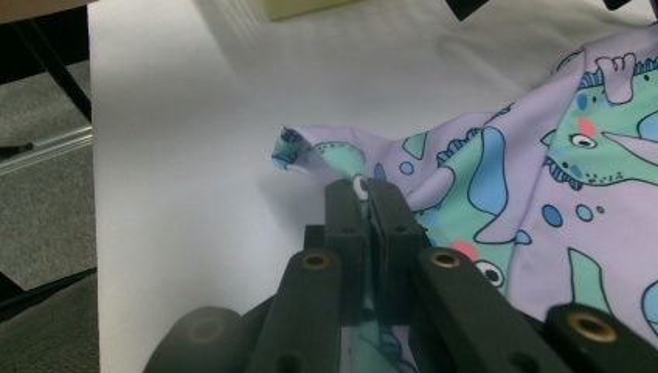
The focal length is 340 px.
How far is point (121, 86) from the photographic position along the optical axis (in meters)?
0.186

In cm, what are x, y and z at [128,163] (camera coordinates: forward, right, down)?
(15.4, -9.2, -1.1)

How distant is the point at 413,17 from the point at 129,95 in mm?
178

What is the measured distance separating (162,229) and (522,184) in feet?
0.478

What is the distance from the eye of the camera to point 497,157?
14.5 cm

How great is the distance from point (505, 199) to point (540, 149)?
2.9cm

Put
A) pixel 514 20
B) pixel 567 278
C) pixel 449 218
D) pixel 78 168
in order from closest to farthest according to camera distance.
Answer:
pixel 567 278, pixel 449 218, pixel 514 20, pixel 78 168

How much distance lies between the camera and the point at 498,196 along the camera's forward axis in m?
0.138

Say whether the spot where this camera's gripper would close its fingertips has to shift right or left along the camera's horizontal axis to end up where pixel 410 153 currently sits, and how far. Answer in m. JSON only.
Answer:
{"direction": "right", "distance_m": 0.026}

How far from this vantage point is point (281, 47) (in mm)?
203

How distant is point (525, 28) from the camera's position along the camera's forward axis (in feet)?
0.687

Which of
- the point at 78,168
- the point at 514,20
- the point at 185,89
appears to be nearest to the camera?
the point at 185,89

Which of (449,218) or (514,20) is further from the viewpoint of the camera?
(514,20)

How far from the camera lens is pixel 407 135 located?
0.161 m

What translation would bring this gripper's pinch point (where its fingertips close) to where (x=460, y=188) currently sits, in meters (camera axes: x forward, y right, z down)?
(0.026, 0.046, -0.008)

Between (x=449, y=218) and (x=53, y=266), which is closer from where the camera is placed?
(x=449, y=218)

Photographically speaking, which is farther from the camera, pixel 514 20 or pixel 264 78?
pixel 514 20

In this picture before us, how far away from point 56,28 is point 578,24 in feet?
4.562

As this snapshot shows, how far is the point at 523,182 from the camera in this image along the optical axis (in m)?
0.134

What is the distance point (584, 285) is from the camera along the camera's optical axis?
98 millimetres

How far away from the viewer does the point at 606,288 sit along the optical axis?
97 mm

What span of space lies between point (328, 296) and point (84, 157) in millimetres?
1284

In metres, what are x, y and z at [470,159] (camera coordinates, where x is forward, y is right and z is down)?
(0.143, 0.061, -0.012)

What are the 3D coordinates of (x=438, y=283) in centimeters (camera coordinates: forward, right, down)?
(6.4, 2.1, 1.8)

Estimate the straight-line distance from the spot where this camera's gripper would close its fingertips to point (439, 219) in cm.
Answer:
3.3

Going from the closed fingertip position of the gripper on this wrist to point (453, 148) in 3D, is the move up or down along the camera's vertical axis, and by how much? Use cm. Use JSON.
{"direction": "up", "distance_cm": 2.5}

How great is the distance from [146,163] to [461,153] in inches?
5.54
